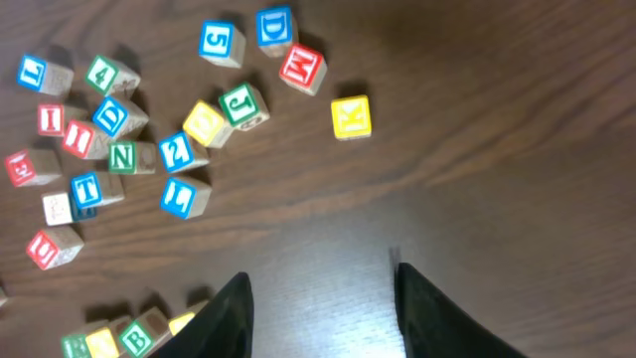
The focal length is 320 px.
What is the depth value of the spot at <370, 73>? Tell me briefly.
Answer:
Maybe 0.293 m.
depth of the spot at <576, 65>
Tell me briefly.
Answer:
Looks like 0.264 m.
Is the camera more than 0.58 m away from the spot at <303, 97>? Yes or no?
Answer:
No
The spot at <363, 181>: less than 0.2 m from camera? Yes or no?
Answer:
No
